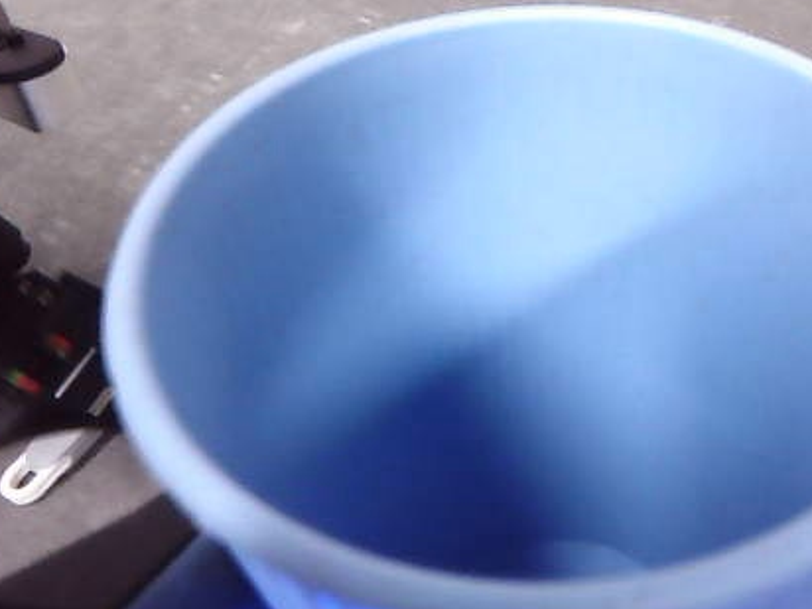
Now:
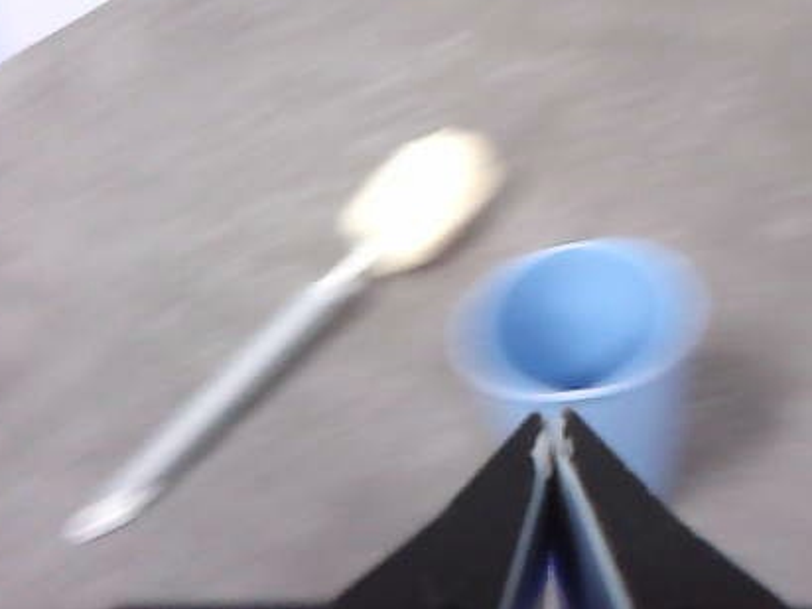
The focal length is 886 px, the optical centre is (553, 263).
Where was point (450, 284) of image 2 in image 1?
hidden
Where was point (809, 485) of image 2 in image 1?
hidden
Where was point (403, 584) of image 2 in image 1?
on the gripper
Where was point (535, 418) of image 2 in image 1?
on the gripper
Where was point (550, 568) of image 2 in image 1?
on the gripper
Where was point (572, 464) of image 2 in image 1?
on the gripper
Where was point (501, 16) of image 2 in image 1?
out of view
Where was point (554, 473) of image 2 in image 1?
on the gripper
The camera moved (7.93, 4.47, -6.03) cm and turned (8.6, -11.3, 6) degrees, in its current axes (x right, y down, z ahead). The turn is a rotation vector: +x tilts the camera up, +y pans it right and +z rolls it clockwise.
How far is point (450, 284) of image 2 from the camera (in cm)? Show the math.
Match in image 1: hidden, so can't triangulate
Depth by eye ≈ 51.5 cm
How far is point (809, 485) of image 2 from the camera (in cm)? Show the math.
Match in image 1: hidden, so can't triangulate
Depth by eye ≈ 38.4 cm
